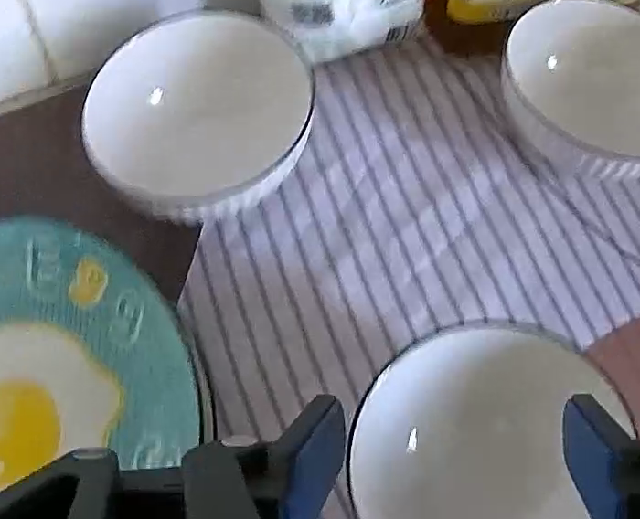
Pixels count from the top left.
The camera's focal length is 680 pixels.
- How far is the spot at (222, 104) from me, looking through this camera?
- 362 mm
- please estimate depth for the spot at (618, 195)
- 367 mm
- What's the spatial distance between the spot at (222, 104) and the spot at (618, 195)?
- 228 mm
- Which is closer: the spot at (50, 125), the spot at (633, 299)?
- The spot at (633, 299)
- Say whether the spot at (139, 225) is located less than 220 mm from the camera that shot this. Reply YES or NO.
- NO
- how far is it the spot at (139, 225) to the spot at (50, 125)
- 99 mm
- Tell me the distance from the viewpoint to the spot at (205, 291).
- 346 mm
- What is the depth value of the spot at (578, 270)?
- 347 mm
